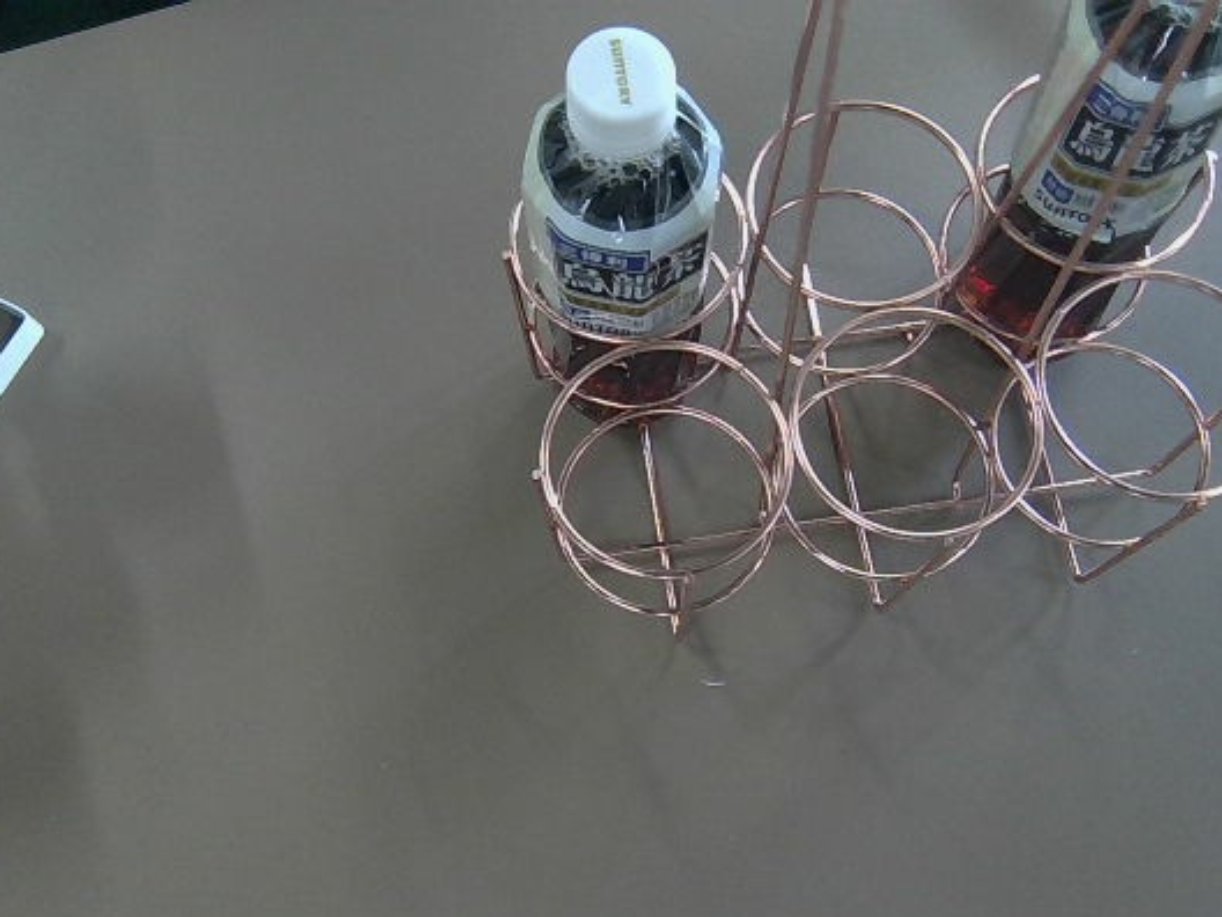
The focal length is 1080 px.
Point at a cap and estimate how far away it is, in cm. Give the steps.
Pixel: (619, 75)
Endpoints: (565, 92), (676, 92)
Size in pixels = 676 - 565 = 111 px
Physical size ≈ 3.0 cm
Depth = focal length * physical size / size in pixels = 1080 * 3.0 / 111 = 29.2 cm
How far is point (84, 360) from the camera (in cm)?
50.2
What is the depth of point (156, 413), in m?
0.495
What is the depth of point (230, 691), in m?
0.461
